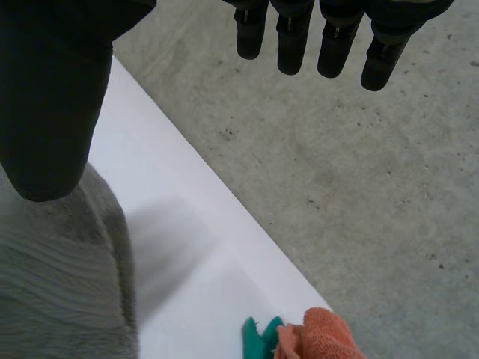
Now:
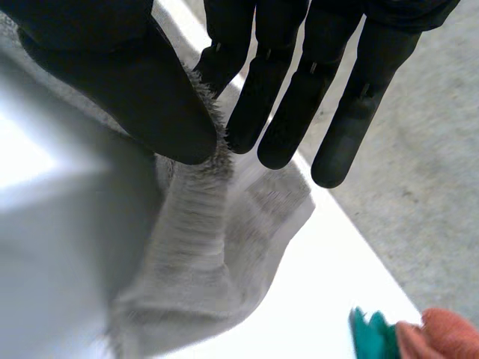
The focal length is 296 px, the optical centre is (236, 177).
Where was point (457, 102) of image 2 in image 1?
[341, 119]
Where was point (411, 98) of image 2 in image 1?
[304, 117]
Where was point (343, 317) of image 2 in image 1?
[236, 329]
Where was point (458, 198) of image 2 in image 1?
[350, 203]
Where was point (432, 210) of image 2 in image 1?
[331, 215]
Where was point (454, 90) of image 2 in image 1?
[337, 110]
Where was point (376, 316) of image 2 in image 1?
[273, 321]
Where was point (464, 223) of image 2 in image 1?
[357, 224]
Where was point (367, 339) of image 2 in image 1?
[252, 347]
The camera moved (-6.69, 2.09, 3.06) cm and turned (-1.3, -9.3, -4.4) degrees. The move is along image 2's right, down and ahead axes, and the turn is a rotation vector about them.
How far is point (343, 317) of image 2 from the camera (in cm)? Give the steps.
In image 1: (236, 329)
Lens distortion: small
With the camera's turn undone = (236, 329) rotated by (1.3, 9.3, 4.4) degrees = (273, 323)
Parallax in x = 273 - 343 = -70 px
Pixels from centre = 273 - 236 = 37 px
Depth = (focal length × move right - pixels from centre × move ahead) / parallax = (296 × (-6.69) - 37 × 3.06) / (-70) = (-1980.24 - 113.22) / (-70) = -2093.46 / (-70) = 29.9 cm
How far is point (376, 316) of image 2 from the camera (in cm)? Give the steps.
In image 1: (273, 321)
Lens distortion: small
With the camera's turn undone = (273, 321) rotated by (1.3, 9.3, 4.4) degrees = (311, 321)
Parallax in x = 311 - 376 = -65 px
Pixels from centre = 311 - 236 = 75 px
Depth = (focal length × move right - pixels from centre × move ahead) / parallax = (296 × (-6.69) - 75 × 3.06) / (-65) = (-1980.24 - 229.5) / (-65) = -2209.74 / (-65) = 34.0 cm
